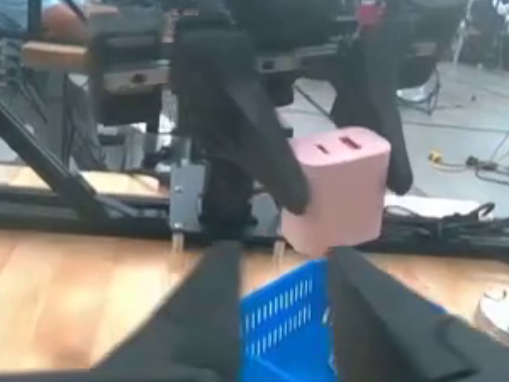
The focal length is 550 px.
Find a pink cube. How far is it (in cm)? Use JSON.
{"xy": [338, 185], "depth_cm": 22.4}
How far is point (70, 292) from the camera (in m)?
0.47
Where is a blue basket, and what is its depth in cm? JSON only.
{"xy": [294, 338], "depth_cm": 44.1}
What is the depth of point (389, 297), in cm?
8.1
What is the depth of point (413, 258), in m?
0.62
